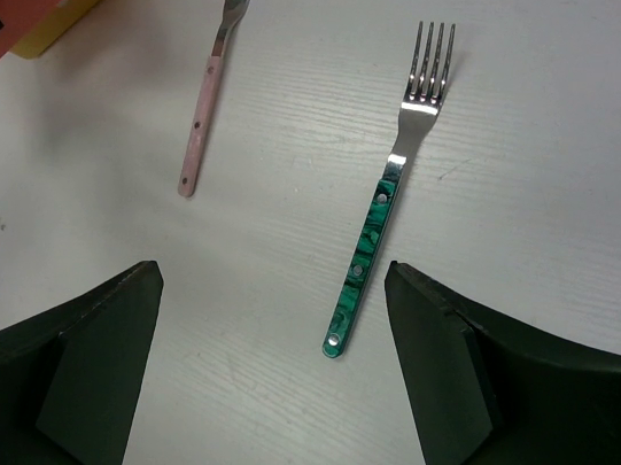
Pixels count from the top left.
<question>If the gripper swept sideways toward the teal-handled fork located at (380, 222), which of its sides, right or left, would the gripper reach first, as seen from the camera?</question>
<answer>left</answer>
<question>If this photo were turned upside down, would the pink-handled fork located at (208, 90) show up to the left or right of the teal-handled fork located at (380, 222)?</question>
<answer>right</answer>
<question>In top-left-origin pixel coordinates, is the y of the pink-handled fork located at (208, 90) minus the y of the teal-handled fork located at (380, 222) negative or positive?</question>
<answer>negative</answer>
